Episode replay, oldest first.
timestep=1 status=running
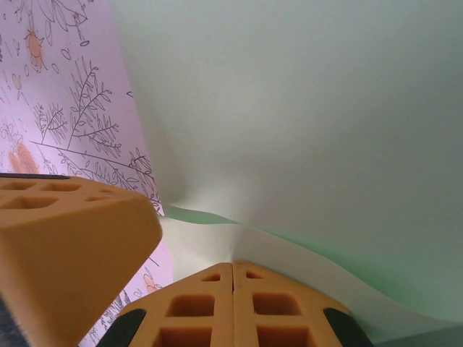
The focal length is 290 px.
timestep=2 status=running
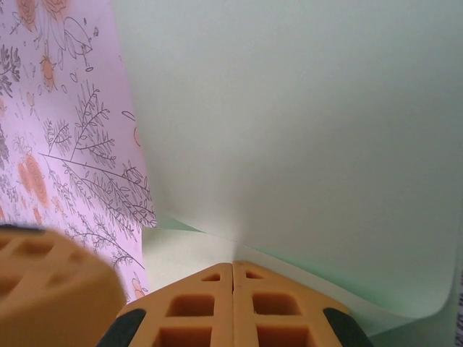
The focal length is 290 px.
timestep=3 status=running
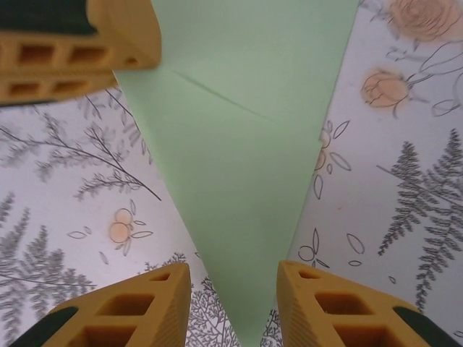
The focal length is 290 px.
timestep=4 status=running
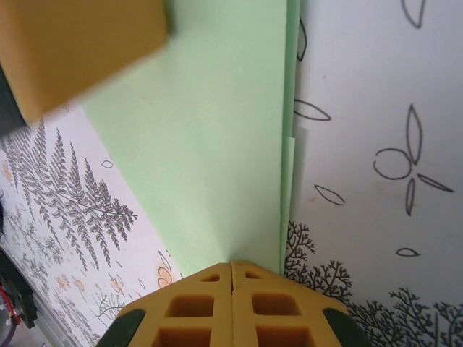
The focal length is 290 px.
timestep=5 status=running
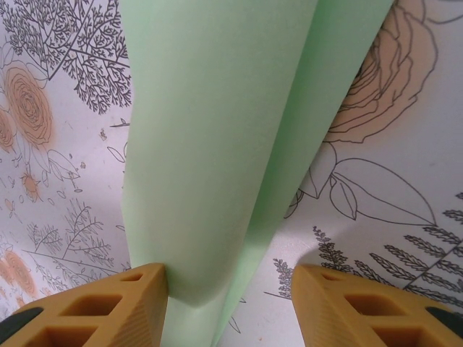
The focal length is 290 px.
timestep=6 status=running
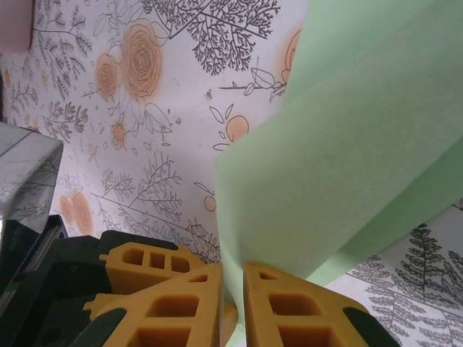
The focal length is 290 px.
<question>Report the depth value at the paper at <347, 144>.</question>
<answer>8.4 centimetres</answer>
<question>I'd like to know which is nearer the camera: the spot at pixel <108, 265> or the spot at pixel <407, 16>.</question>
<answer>the spot at pixel <407, 16></answer>
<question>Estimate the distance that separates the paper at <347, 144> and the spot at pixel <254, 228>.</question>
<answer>4.3 centimetres</answer>
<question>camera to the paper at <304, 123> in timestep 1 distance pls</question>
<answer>6.1 centimetres</answer>
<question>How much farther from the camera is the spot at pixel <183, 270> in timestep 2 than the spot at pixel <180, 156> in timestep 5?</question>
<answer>3.6 centimetres</answer>
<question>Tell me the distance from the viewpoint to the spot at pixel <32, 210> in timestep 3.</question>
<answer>14.2 centimetres</answer>
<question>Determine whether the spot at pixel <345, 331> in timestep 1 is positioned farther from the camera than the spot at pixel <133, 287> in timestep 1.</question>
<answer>no</answer>
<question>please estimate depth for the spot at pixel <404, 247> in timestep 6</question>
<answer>8.8 centimetres</answer>
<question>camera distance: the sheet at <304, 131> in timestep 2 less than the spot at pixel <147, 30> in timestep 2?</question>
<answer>yes</answer>
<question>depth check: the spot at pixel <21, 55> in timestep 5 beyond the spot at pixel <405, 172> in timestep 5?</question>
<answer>yes</answer>
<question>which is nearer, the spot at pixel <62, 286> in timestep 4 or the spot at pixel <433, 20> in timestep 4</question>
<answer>the spot at pixel <433, 20> in timestep 4</answer>
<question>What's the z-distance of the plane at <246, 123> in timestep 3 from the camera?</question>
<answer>13.2 centimetres</answer>
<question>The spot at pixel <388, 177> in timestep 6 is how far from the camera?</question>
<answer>8.2 centimetres</answer>
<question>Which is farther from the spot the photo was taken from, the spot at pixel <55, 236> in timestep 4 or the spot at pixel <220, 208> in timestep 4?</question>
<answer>the spot at pixel <55, 236> in timestep 4</answer>
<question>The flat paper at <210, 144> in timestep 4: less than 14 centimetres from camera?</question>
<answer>yes</answer>
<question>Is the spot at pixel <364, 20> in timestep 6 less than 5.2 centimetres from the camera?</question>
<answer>no</answer>
